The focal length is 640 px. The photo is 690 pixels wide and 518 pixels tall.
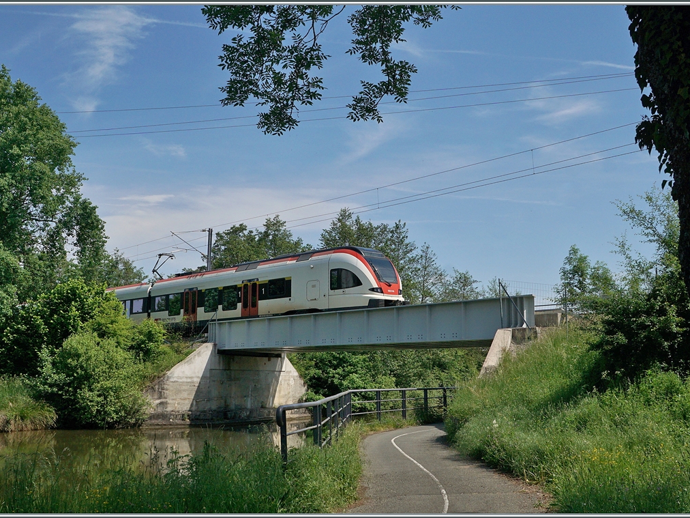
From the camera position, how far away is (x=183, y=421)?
113ft

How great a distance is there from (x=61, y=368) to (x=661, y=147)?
29.4 m

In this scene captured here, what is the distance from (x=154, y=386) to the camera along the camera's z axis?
1329 inches

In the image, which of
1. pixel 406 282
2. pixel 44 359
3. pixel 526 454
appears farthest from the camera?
pixel 406 282

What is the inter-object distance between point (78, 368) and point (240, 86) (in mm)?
24319

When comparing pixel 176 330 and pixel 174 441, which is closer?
pixel 174 441

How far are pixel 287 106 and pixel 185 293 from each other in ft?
100

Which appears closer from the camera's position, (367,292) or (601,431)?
(601,431)

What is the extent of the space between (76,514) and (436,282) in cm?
5860

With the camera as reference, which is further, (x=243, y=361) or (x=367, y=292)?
(x=243, y=361)

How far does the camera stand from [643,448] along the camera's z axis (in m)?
9.26

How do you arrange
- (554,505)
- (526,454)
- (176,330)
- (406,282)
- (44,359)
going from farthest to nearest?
(406,282)
(176,330)
(44,359)
(526,454)
(554,505)

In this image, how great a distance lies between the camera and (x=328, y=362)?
43.2m

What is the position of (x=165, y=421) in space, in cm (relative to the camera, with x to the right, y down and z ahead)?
(-942, 851, 3350)

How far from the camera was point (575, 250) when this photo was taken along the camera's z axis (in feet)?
223

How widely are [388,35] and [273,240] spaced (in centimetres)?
6159

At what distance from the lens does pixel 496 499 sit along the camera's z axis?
27.5ft

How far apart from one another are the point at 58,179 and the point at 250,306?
522 inches

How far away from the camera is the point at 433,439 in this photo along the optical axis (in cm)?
1739

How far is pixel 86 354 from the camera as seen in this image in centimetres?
2933

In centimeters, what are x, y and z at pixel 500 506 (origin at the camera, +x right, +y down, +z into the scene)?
(194, 309, 796)

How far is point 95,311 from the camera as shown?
33000 millimetres

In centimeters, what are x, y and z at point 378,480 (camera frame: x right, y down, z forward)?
(53, 354, 1020)
